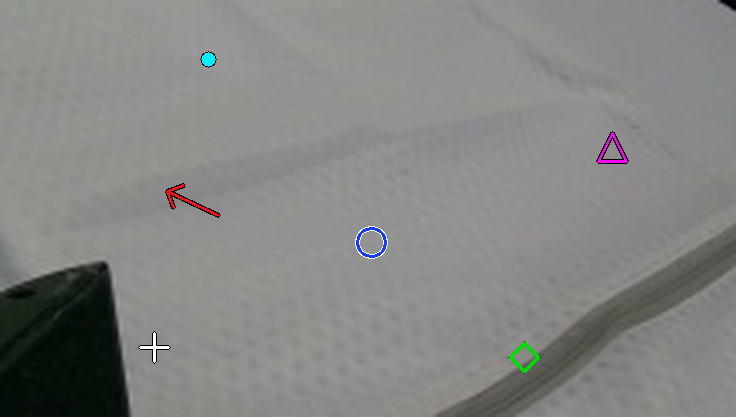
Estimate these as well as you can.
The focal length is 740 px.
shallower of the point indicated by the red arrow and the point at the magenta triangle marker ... the point indicated by the red arrow
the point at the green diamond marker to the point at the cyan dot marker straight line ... 183 mm
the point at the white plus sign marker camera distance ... 201 mm
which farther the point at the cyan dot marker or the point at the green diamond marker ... the point at the cyan dot marker
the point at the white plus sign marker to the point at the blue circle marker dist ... 83 mm
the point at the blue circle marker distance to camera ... 252 mm
